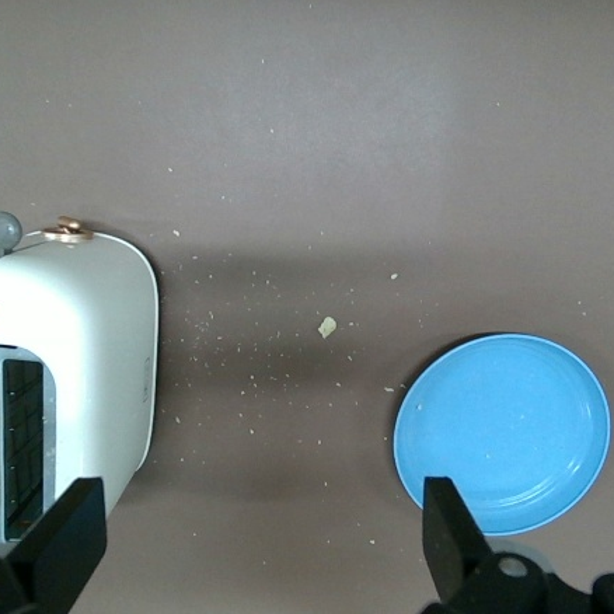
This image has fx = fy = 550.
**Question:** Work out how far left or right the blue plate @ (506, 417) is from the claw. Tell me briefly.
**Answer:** Probably 0.203 m to the right.

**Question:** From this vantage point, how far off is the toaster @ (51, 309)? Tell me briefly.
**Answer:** Maybe 0.329 m.

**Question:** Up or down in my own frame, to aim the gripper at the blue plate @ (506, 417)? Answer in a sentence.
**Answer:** Move down.

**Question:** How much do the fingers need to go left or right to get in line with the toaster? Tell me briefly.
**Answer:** Estimate: 0.142 m to the left.

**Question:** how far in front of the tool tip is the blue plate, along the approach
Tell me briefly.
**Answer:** 0.337 m.

